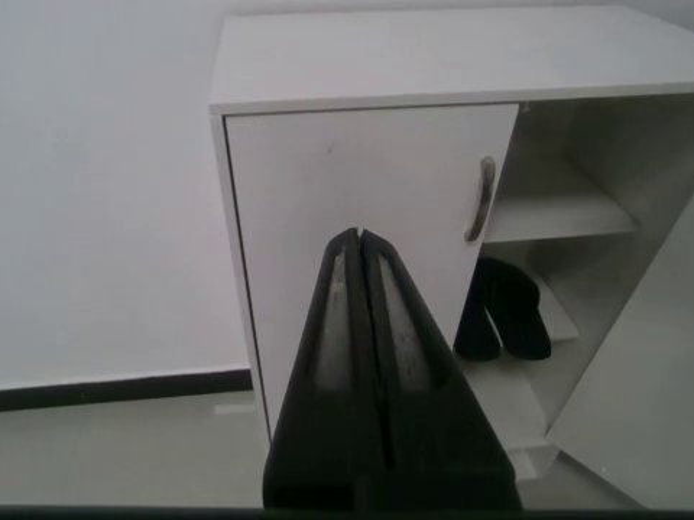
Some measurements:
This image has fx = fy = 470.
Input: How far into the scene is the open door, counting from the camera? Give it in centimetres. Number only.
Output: 56.2
